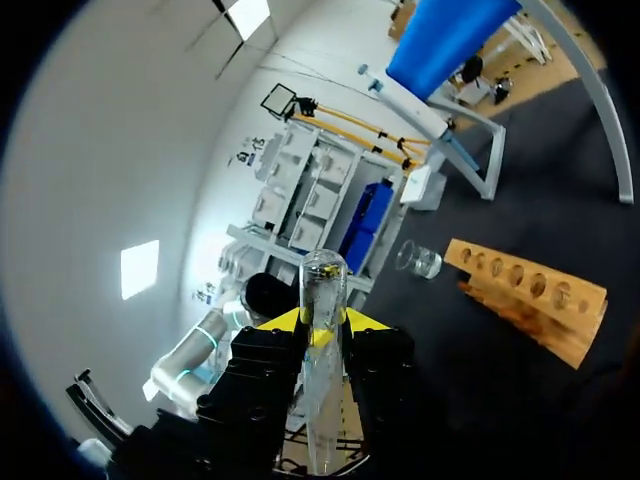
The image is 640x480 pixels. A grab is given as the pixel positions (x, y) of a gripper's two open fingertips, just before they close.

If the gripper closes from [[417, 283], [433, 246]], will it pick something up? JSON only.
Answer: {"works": false, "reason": "misses"}

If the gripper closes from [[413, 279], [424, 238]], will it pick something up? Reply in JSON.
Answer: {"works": true}

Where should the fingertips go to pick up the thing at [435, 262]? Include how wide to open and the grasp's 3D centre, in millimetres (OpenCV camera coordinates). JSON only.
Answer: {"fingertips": [[407, 278], [422, 241]], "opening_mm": 85, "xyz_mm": [192, 56, 414]}

